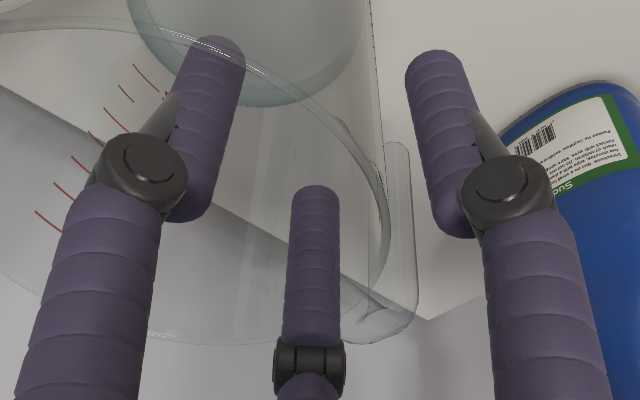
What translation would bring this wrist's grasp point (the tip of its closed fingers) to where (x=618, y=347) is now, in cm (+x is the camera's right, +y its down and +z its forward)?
(10.4, 6.5, 5.9)

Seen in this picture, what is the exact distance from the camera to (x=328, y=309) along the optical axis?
0.126 m

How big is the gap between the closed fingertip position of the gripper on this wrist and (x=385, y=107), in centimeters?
16.1

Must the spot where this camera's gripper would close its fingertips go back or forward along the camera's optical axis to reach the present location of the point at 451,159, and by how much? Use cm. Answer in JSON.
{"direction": "back", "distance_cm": 3.4}

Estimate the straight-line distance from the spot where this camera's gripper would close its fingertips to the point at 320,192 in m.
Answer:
0.024

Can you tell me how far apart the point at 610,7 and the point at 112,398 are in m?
0.252

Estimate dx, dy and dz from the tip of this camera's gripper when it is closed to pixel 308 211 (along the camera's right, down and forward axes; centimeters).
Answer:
(-0.3, 1.6, 1.7)

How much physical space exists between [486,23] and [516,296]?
0.201 m

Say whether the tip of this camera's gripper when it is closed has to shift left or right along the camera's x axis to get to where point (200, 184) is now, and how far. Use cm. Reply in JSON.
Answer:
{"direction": "left", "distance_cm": 2.0}

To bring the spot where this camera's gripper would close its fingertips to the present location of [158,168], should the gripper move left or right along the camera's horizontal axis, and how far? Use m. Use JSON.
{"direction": "left", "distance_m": 0.025}

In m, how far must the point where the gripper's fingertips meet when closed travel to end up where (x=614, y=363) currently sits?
0.137

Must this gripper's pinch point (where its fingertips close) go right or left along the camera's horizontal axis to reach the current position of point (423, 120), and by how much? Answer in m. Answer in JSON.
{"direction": "right", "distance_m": 0.021}

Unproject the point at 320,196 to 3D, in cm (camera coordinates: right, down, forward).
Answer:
(0.0, -0.1, 15.0)

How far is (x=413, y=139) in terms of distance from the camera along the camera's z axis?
0.297 metres

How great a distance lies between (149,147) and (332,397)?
68 millimetres

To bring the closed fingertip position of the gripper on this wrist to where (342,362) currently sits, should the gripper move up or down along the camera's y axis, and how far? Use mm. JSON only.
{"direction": "down", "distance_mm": 50}

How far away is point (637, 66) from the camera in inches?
9.97

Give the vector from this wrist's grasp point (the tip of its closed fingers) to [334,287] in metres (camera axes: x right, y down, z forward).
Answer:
(0.003, 0.034, 0.002)

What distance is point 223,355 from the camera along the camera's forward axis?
0.334 metres

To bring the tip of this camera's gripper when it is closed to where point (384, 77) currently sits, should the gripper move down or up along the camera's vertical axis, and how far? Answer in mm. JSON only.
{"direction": "up", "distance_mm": 48}
